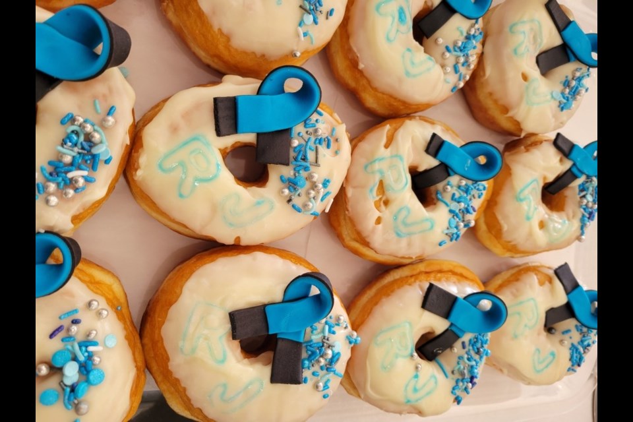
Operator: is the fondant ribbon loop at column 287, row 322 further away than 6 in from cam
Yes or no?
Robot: Yes
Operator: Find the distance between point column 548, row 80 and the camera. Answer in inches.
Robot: 16 in
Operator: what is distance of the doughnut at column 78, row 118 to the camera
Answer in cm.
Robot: 27 cm
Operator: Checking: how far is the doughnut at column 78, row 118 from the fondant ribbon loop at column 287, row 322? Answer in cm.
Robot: 12 cm
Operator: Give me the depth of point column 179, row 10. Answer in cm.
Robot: 32 cm
